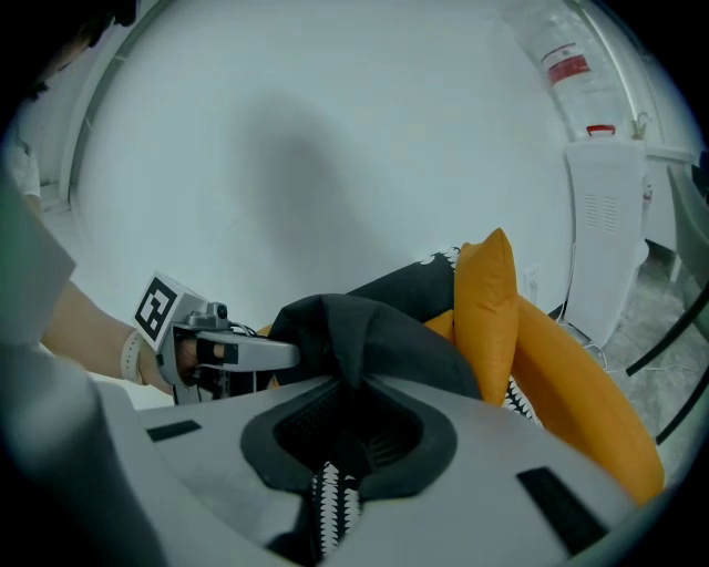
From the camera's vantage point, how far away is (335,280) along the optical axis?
51.7cm

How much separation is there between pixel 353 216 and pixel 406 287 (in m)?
0.241

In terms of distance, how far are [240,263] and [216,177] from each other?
0.285 meters

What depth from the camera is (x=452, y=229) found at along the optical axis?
1.409ft

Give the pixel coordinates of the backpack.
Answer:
(366, 328)

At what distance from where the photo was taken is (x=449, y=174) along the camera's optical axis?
0.366 metres

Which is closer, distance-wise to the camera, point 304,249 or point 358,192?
point 358,192

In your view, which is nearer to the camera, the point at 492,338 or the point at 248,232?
the point at 492,338

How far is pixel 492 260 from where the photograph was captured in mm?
241

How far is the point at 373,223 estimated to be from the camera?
0.439 m

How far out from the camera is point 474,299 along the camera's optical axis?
0.281m

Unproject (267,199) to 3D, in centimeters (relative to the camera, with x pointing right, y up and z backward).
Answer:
(-24.5, 24.1, -41.2)

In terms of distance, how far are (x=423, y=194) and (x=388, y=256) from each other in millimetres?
199

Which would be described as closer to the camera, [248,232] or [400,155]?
[400,155]

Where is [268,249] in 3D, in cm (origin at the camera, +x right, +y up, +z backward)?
(-26.4, 10.9, -47.7)

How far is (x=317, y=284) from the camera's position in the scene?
52.4cm

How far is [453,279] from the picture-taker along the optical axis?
40.1 cm

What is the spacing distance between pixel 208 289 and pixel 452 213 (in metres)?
0.897
